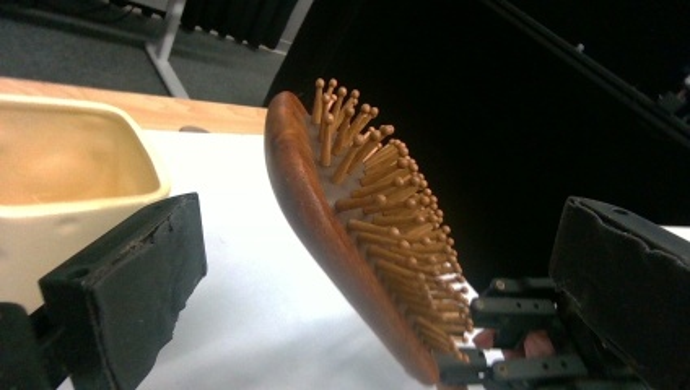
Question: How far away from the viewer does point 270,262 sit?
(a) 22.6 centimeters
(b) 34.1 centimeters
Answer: (b) 34.1 centimeters

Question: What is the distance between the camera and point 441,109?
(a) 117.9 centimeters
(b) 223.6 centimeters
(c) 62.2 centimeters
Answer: (a) 117.9 centimeters

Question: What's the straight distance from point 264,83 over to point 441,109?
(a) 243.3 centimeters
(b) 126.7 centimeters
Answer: (b) 126.7 centimeters

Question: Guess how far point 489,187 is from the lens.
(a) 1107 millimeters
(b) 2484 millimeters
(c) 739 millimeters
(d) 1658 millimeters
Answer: (a) 1107 millimeters

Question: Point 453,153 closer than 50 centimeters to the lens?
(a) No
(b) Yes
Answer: (a) No

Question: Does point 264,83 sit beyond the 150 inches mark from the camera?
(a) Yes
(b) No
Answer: (b) No

